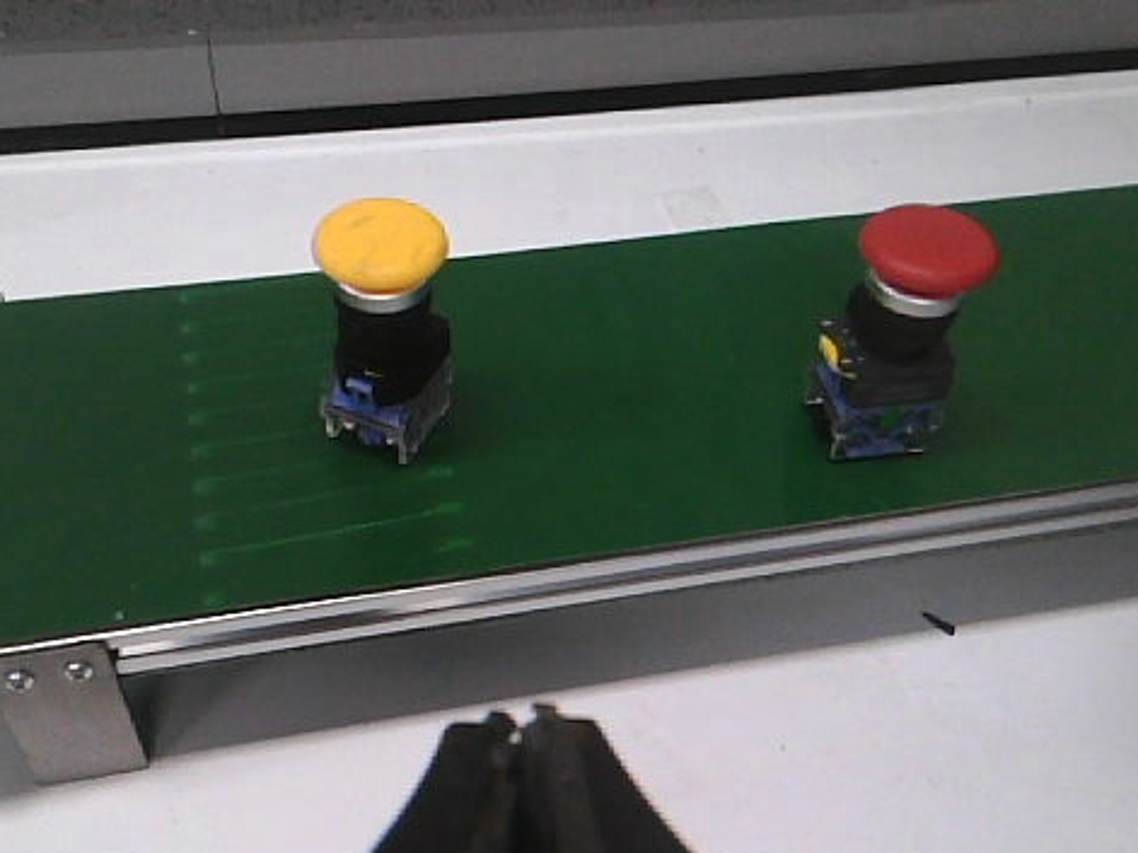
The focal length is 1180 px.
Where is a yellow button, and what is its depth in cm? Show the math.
Position in the image: (375, 242)
Edge pixels: (315, 246), (448, 246)
Apparent span = 448 − 315 = 133 px
True span ≈ 3.7 cm
Depth = focal length × true span / apparent span = 1180 × 3.7 / 133 = 32.8 cm
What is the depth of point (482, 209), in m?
0.579
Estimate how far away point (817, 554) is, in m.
0.375
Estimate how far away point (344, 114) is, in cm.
61.5
